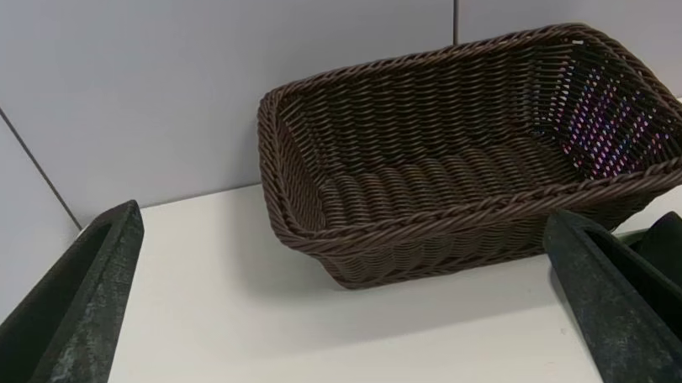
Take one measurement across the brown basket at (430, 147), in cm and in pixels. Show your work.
Physical size: about 18.8 cm
Opposite edges: (462, 45), (506, 259)
Size in the image = sqrt((506 - 462)^2 + (259 - 45)^2) = 218 px
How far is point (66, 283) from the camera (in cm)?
9.2
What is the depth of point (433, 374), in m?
0.382
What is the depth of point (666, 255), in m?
0.369
